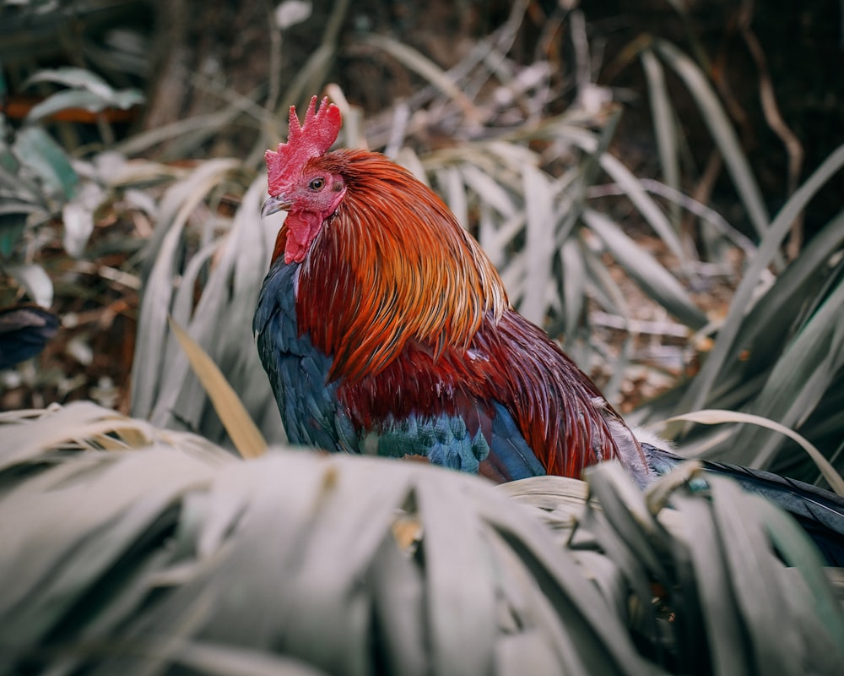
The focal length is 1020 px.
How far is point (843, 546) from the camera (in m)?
0.617
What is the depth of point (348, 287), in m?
0.703
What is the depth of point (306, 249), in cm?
71.7
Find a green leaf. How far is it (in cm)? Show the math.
Position in the image: (45, 160)
Edge pixels: (20, 130), (73, 195)
Apparent size = √((73 − 20)² + (195 − 130)²) = 84 px
Actual size ≈ 7.0 cm
Distance = focal length × actual size ÷ apparent size = 1020 × 7.0 ÷ 84 = 85.0 cm
